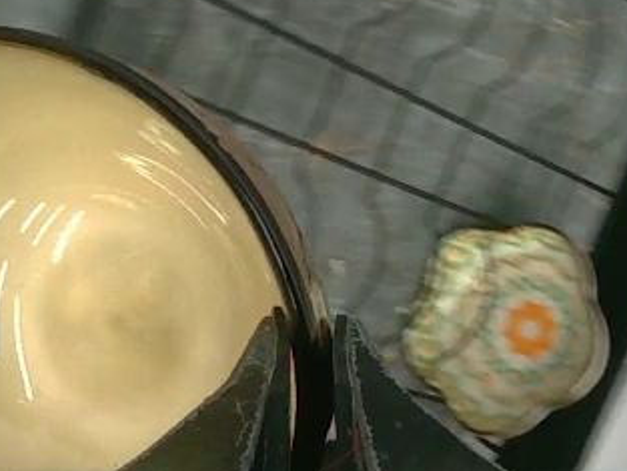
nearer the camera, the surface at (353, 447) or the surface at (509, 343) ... the surface at (353, 447)
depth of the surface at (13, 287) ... 19.1 cm
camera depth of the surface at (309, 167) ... 33.9 cm
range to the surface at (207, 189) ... 16.8 cm
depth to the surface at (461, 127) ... 36.5 cm
